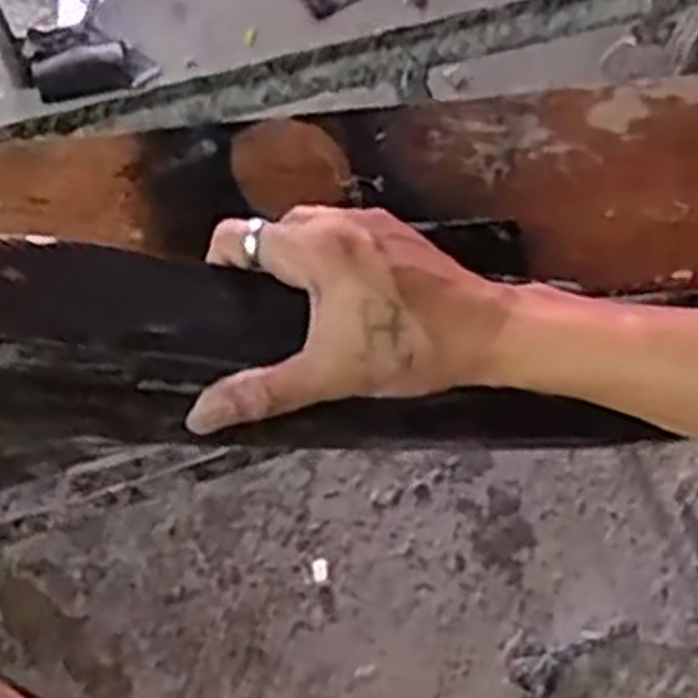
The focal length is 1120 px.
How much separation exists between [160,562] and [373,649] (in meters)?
0.23

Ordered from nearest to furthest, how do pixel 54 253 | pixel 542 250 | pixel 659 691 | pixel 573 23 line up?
pixel 54 253 → pixel 542 250 → pixel 573 23 → pixel 659 691

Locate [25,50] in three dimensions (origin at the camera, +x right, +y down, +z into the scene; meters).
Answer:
(-0.411, -0.380, 1.419)

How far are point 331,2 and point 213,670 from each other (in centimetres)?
87.7

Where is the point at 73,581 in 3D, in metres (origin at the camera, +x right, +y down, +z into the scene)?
(-0.279, 0.235, 1.132)

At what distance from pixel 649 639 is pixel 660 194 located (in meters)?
0.61

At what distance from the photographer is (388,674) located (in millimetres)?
1088

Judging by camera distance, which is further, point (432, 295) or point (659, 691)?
point (659, 691)

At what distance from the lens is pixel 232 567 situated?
1.13 metres

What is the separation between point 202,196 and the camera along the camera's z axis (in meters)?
0.63

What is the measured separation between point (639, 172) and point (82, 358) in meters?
0.35

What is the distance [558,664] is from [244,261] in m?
0.74

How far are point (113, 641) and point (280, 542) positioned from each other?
0.19 m

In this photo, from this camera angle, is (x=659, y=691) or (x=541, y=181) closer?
(x=541, y=181)

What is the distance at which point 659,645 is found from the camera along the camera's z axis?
110.5 centimetres

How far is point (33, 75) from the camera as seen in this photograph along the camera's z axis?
55.57 inches

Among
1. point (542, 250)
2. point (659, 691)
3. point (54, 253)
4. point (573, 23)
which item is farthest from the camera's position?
point (659, 691)

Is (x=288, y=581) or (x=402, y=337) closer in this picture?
(x=402, y=337)

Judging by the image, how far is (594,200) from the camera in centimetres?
63.6

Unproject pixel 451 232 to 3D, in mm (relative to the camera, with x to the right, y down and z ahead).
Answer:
(55, -62, 599)

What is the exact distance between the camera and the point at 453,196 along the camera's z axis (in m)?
0.64

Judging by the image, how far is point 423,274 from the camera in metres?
0.47

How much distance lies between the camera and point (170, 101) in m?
0.69
